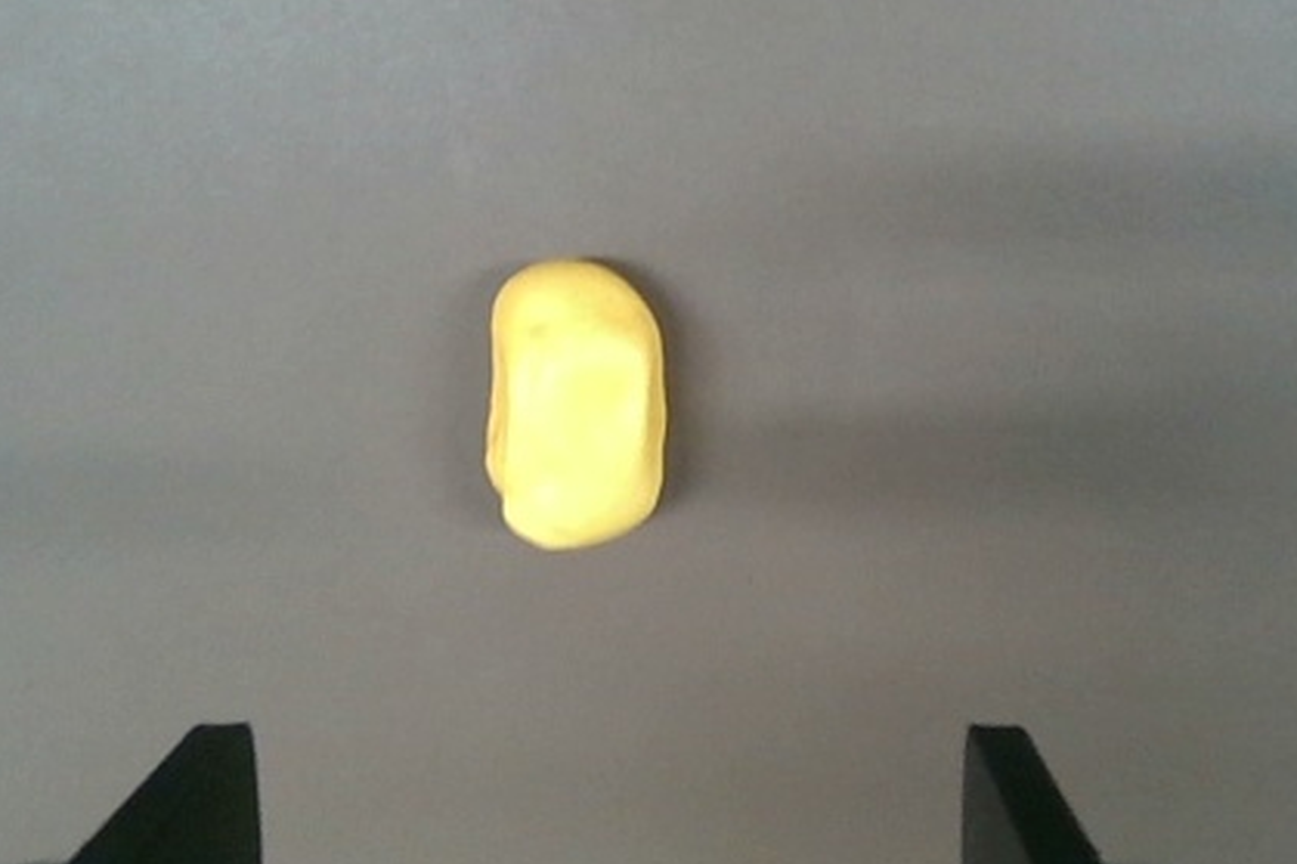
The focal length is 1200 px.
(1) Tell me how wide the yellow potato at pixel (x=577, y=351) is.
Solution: About 0.050 metres across.
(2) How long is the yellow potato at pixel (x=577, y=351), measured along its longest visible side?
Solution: Roughly 0.085 metres.
